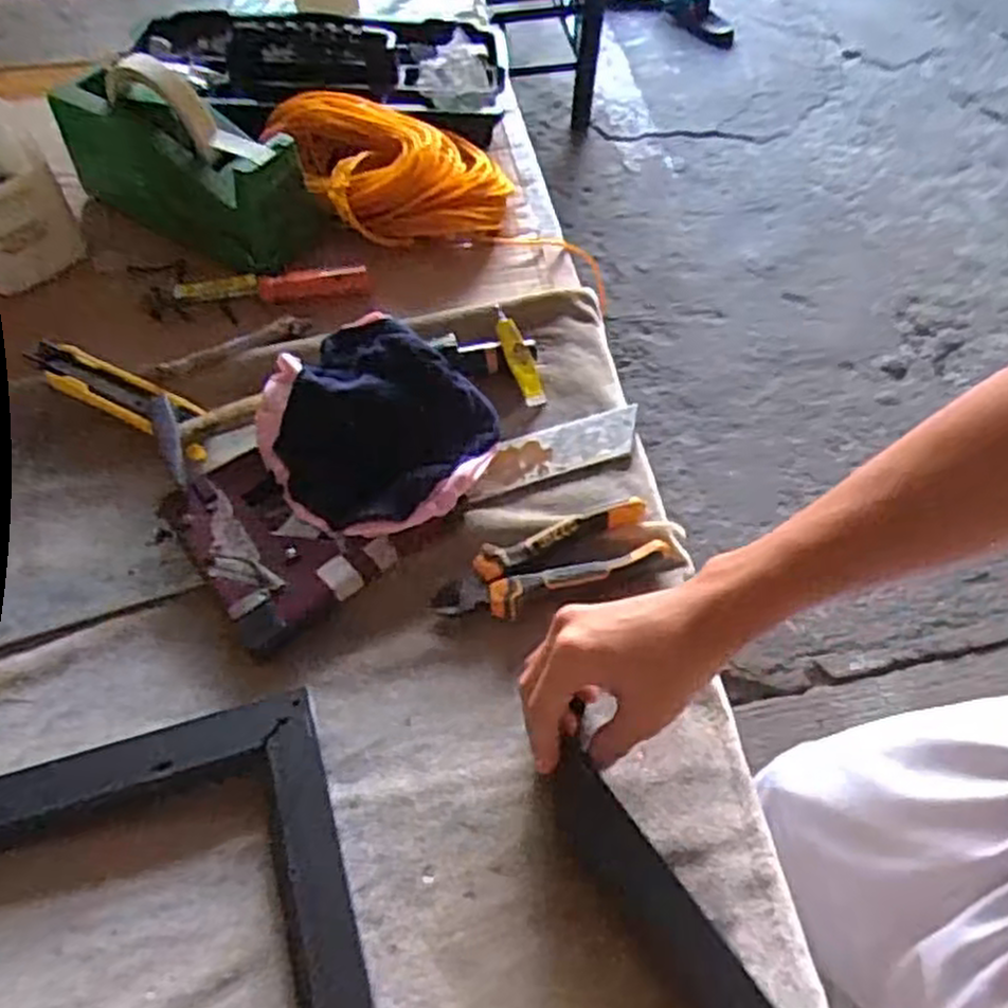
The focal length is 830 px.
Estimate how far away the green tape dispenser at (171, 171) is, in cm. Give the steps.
Edge pixels: (54, 89), (314, 243)
True size parallel to the image plane ≈ 23.9 cm
Size in the image = sqrt((314 - 54)^2 + (243 - 89)^2) = 302 px
Depth = focal length * true size / size in the image = 830 * 23.9 / 302 = 65.7 cm
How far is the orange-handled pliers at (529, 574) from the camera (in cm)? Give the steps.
Edge pixels: (431, 606), (684, 530)
True size parallel to the image plane ≈ 16.8 cm
Size in the image = sqrt((684 - 431)^2 + (606 - 530)^2) = 264 px
Depth = focal length * true size / size in the image = 830 * 16.8 / 264 = 52.8 cm
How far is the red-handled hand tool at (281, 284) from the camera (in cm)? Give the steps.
Edge pixels: (172, 295), (369, 279)
True size parallel to the image plane ≈ 15.6 cm
Size in the image = sqrt((369 - 172)^2 + (295 - 279)^2) = 198 px
Depth = focal length * true size / size in the image = 830 * 15.6 / 198 = 65.4 cm
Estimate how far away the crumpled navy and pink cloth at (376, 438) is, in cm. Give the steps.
Edge pixels: (275, 481), (479, 390)
True size parallel to the image plane ≈ 14.9 cm
Size in the image = sqrt((479 - 275)^2 + (481 - 390)^2) = 223 px
Depth = focal length * true size / size in the image = 830 * 14.9 / 223 = 55.5 cm
